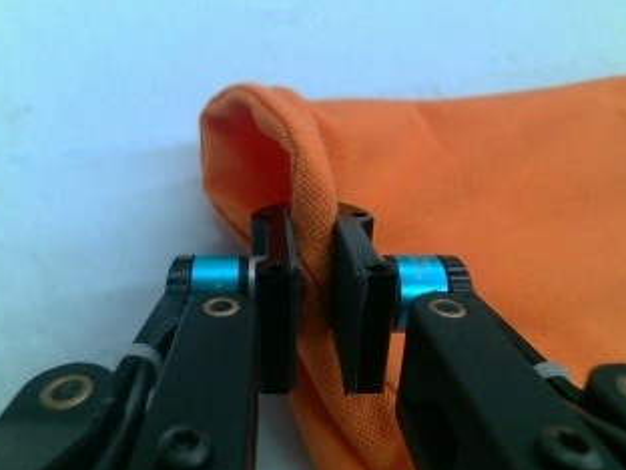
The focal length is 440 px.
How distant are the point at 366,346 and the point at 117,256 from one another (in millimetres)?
68

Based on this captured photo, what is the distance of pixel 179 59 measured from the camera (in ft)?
0.506

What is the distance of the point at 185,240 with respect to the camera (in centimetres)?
11.8

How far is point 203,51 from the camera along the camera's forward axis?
0.161m

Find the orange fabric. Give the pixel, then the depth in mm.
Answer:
(316, 197), 92 mm

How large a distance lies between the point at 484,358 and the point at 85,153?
11.4 cm

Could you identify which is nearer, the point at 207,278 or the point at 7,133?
the point at 207,278

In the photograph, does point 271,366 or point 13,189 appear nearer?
point 271,366

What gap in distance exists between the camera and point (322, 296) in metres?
0.093

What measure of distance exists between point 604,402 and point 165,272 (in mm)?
92

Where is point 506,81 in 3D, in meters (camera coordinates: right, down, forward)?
(0.095, -0.076, 0.226)

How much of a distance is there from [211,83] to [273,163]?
69 millimetres

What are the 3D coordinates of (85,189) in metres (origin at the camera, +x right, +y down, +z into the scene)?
(-0.063, -0.012, 0.114)

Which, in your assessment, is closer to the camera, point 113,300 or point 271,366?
point 271,366

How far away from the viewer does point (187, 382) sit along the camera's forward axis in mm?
55

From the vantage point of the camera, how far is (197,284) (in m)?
0.080

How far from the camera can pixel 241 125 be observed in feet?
0.334

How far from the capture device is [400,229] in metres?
0.143
